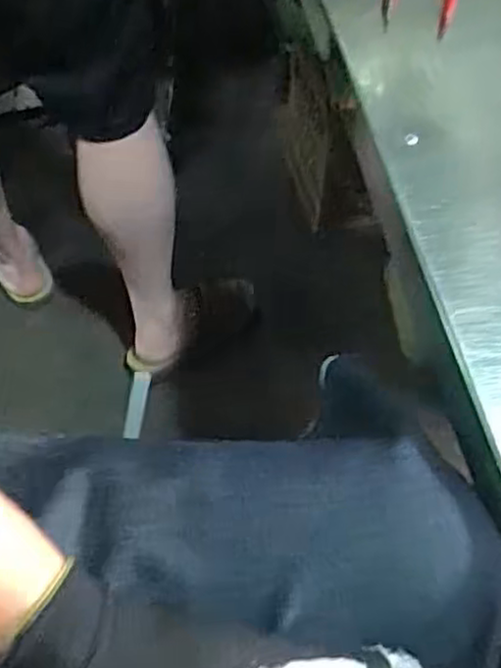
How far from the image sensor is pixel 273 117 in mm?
1010

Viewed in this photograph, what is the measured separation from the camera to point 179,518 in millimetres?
360

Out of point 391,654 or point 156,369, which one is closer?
point 391,654

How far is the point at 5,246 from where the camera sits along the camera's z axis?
46.85 inches

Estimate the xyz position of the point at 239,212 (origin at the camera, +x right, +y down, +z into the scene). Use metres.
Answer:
(-0.017, -0.189, 1.107)

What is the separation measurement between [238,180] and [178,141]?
10.7cm

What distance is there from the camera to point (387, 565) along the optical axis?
355 millimetres

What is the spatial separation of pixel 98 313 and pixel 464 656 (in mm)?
1034

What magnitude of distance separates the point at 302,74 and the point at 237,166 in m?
0.175

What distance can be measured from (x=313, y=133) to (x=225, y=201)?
170mm

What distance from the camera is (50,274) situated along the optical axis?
123.3cm

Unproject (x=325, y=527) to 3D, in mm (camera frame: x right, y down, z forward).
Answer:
(38, 98, 363)

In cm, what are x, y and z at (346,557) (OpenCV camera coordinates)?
(4.7, 11.1, 35.6)

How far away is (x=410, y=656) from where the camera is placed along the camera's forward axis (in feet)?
1.098

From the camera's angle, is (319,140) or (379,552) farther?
(319,140)

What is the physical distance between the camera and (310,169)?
1058 mm

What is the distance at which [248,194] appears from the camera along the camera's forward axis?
3.575 feet

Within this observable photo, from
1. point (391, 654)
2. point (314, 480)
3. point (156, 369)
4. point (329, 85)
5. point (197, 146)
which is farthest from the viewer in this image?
point (156, 369)

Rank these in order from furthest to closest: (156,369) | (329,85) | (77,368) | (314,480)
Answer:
(77,368) > (156,369) > (329,85) > (314,480)

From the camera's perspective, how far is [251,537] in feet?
1.179

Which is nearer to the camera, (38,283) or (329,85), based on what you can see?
(329,85)

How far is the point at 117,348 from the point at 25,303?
187 mm

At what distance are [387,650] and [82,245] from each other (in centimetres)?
97.4
